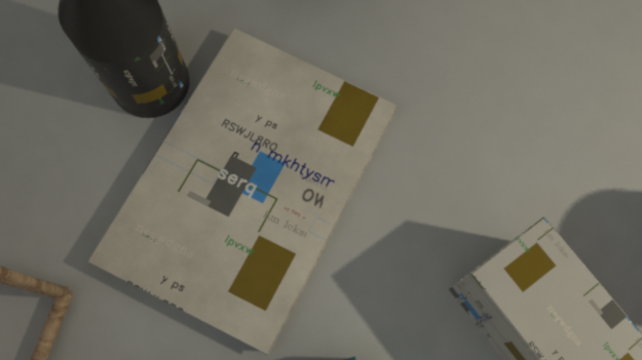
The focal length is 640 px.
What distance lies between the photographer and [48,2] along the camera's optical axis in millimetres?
547

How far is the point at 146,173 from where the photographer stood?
1.592 ft

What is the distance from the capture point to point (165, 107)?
507 millimetres

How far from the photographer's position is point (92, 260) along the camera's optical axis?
1.529 feet

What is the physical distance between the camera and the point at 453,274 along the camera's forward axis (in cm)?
47.9

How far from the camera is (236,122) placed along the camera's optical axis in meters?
0.50

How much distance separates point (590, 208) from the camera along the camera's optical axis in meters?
0.49

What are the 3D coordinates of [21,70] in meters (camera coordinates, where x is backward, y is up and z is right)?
(-0.529, 0.087, -0.239)

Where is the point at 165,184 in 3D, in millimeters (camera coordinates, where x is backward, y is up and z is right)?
(-483, -3, -115)

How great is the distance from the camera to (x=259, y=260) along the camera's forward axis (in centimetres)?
46.6

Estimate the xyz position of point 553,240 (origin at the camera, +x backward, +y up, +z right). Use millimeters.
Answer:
(-408, -39, 150)

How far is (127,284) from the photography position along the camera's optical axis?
47.7 cm
